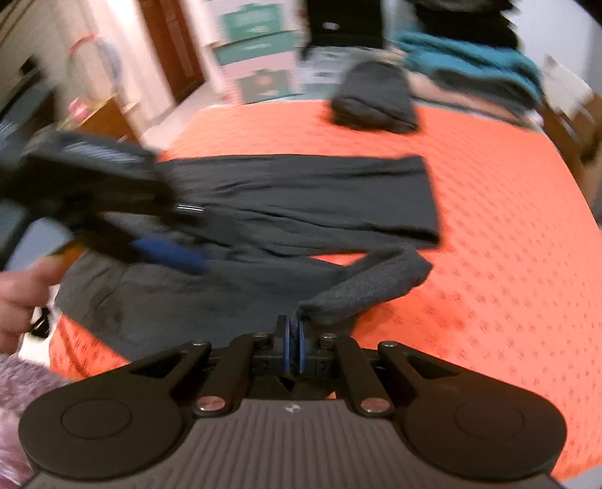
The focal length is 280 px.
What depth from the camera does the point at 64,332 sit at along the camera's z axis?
0.919 ft

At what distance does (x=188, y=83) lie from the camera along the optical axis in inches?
119.35

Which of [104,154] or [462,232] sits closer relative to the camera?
[104,154]

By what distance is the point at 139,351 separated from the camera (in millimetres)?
249

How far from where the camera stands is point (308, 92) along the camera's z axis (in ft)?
1.818

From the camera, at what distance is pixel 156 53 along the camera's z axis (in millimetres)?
2329

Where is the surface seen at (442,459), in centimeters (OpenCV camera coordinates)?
(2.7, 3.7, 3.4)

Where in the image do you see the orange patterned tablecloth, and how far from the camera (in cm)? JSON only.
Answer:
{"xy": [507, 263], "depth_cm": 25.5}

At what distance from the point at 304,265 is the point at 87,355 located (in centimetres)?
29.1

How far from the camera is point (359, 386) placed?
0.198ft

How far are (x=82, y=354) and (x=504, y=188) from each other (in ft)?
2.042

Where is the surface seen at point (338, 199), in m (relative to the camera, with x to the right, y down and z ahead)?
(0.054, -0.063, 0.331)

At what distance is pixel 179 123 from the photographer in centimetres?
243.1

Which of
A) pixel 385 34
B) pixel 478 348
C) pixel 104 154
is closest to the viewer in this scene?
pixel 104 154

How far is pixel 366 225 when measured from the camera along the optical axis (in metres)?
0.299

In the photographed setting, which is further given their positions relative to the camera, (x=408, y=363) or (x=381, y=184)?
(x=381, y=184)

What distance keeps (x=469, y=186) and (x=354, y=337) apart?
0.272 meters

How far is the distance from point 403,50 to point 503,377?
60.1cm
